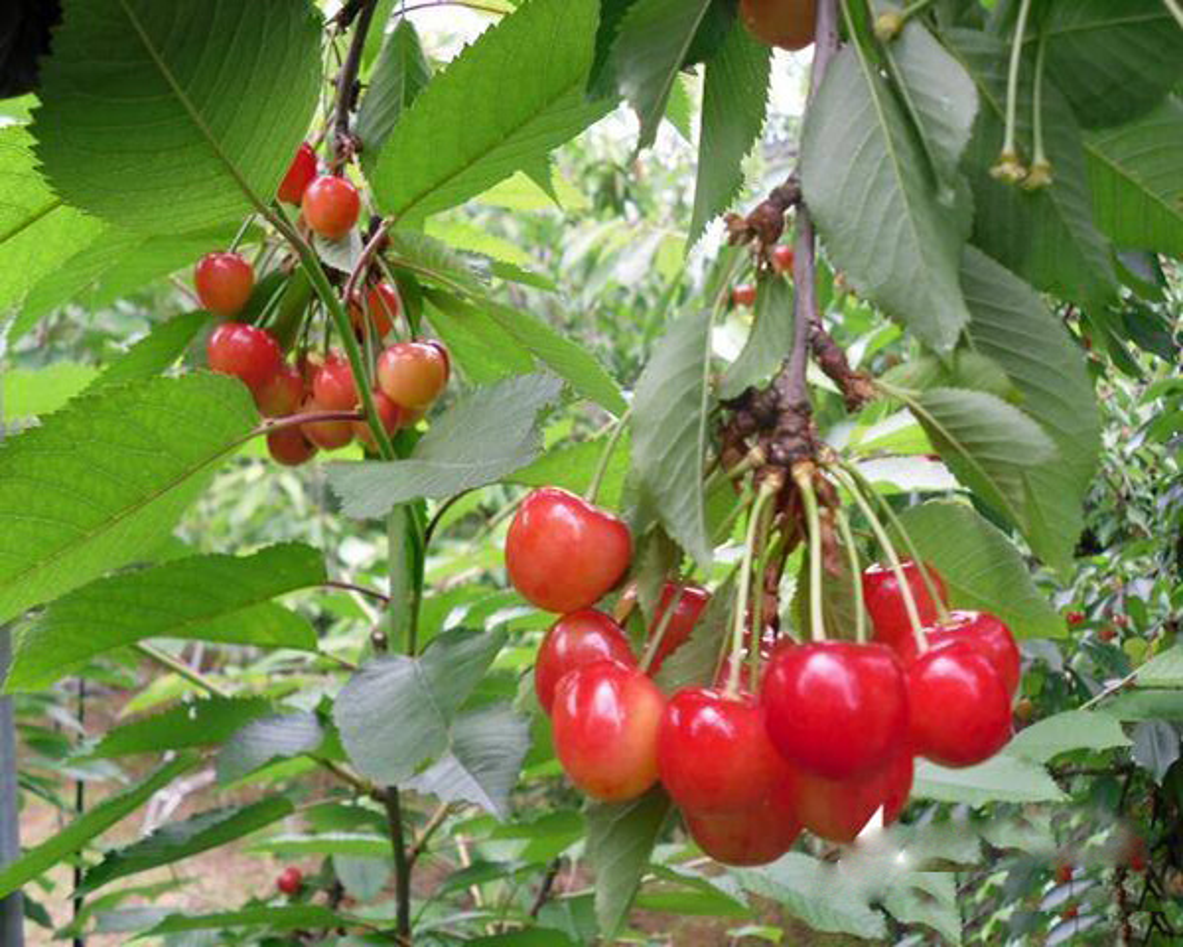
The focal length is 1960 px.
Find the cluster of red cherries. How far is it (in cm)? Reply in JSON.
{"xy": [742, 732], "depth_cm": 31.1}
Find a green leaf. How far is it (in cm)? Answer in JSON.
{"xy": [1042, 399], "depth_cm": 36.3}
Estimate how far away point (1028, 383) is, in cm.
36.4
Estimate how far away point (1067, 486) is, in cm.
35.8
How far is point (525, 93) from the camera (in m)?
0.434
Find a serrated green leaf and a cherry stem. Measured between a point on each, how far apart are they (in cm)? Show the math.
Serrated green leaf: at (884, 202), depth ≈ 34.5 cm
Cherry stem: at (746, 581), depth ≈ 31.5 cm
Gap across the image ≈ 7.0 cm
Depth gap = 34.5 − 31.5 = 3.0 cm
Distance = √(gap across the image² + depth gap²) = √(7.0² + 3.0²) = 7.6 cm
